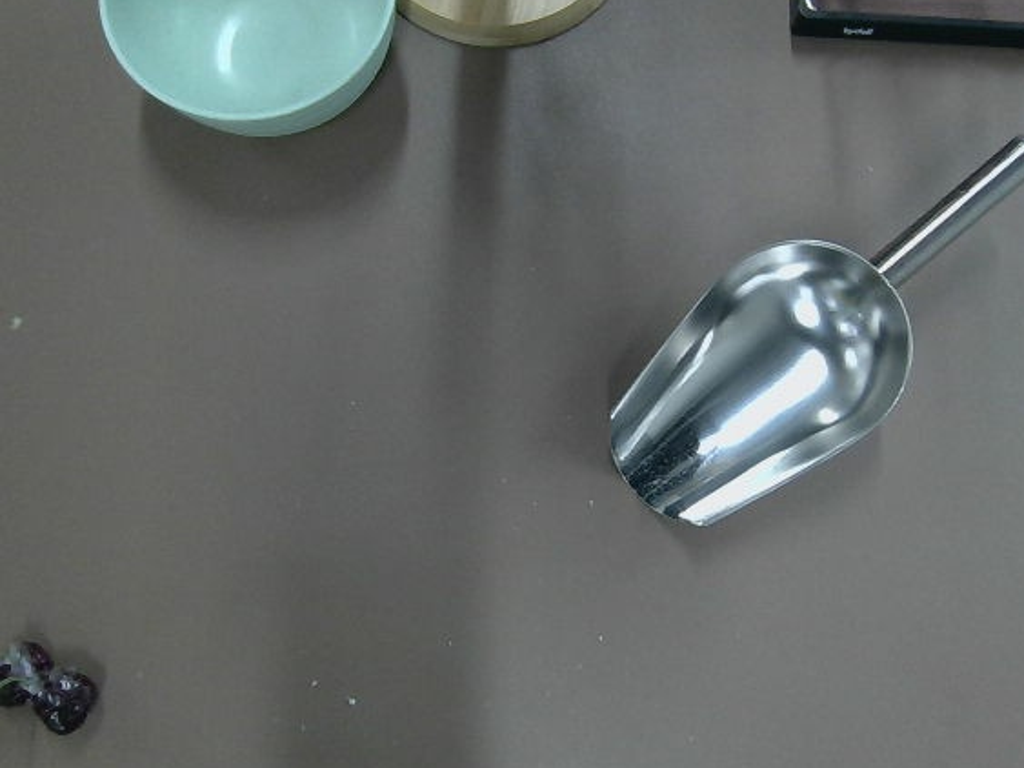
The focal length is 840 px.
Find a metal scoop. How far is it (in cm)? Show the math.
Position in the image: (786, 363)
Edge pixels: (768, 249), (903, 384)
Span in the image = sqrt((903 - 768)^2 + (384 - 249)^2) = 191 px
True span: about 8.7 cm
Depth = focal length * true span / span in the image = 840 * 8.7 / 191 = 38.3 cm
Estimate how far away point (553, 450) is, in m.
0.409
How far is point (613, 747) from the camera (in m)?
0.387
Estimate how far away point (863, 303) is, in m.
0.389
